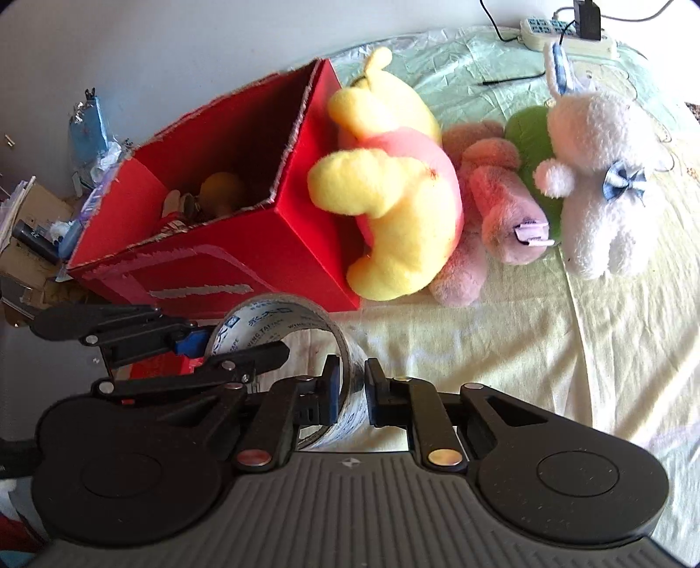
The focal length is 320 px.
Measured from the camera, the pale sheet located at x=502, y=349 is 21.5 cm away.
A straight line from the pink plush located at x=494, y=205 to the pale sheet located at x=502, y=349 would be 10.2 cm long.
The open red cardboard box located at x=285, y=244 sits 19.9 cm from the camera.
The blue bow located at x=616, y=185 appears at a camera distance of 14.6 cm.
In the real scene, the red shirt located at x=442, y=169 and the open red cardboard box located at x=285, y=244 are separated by 10.5 cm, point to point.
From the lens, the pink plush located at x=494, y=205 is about 18.7 cm away.
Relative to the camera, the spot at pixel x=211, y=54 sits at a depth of 57.4 cm.
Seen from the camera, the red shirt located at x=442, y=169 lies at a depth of 17.9 cm.
